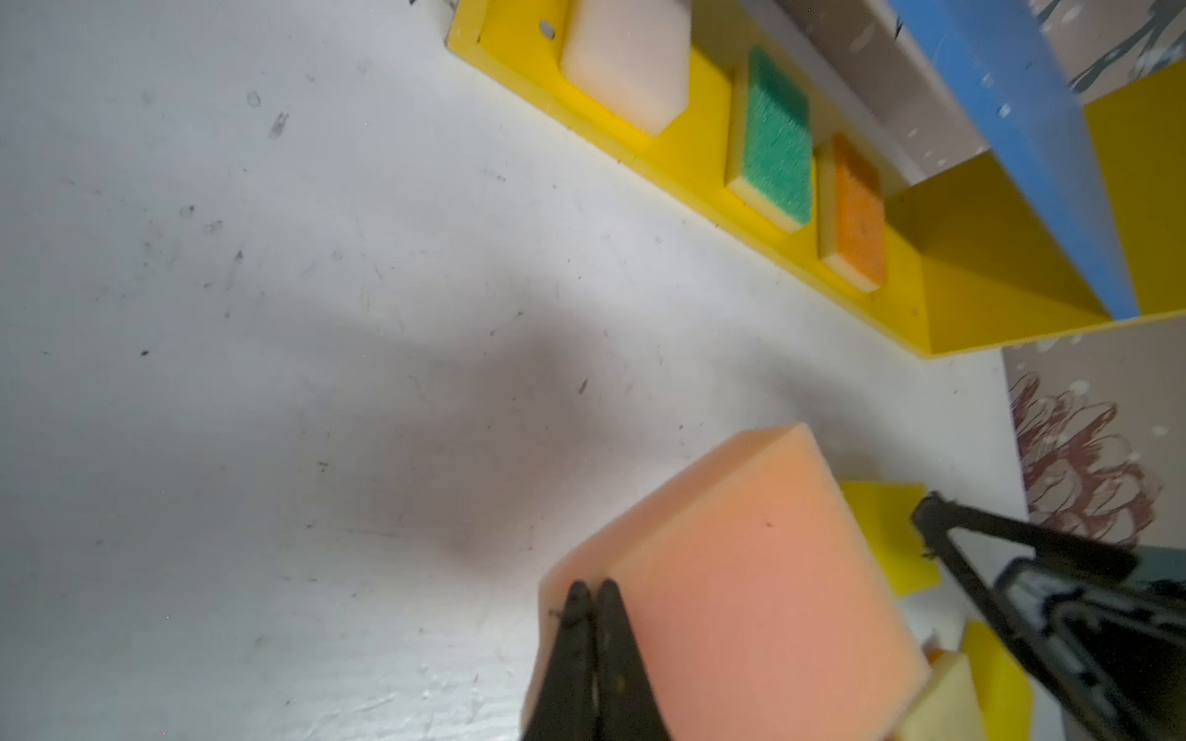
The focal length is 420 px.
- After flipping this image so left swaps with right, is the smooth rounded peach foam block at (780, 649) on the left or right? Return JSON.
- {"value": "left"}
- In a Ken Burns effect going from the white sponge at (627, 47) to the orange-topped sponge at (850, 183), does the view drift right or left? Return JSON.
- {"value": "right"}
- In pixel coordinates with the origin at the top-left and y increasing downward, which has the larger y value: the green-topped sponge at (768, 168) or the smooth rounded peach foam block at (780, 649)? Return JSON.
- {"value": "the smooth rounded peach foam block"}
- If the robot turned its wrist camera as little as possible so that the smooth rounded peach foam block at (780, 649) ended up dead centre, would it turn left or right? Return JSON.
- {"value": "right"}
